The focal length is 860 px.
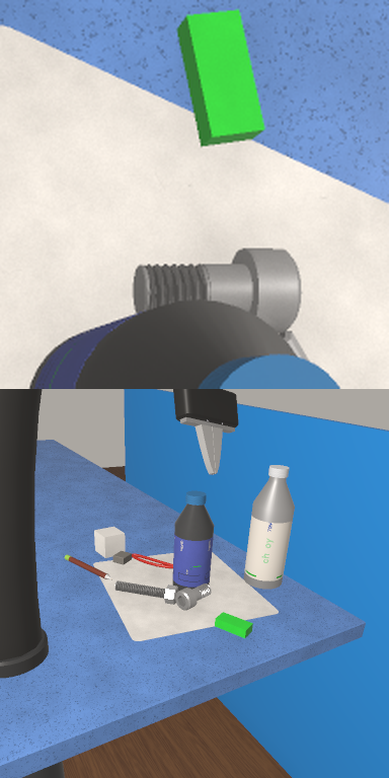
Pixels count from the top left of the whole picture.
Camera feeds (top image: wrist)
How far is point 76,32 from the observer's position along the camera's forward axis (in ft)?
1.105

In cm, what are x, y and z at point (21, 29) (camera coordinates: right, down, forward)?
(-6.6, -6.3, 33.0)

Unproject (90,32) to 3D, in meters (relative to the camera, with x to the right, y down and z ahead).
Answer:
(-0.041, -0.063, 0.339)

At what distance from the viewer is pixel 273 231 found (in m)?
0.344

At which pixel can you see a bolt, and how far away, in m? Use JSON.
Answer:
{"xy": [235, 284], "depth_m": 0.307}

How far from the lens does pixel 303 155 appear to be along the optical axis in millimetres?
355

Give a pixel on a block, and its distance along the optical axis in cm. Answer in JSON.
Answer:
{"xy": [220, 78], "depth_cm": 33.6}

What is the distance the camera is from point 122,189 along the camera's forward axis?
0.328 m

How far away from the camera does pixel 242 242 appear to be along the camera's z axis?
339 mm

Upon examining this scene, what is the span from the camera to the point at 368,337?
34.7cm

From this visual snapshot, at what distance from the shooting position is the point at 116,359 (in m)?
0.199

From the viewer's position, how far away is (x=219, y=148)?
0.344 m
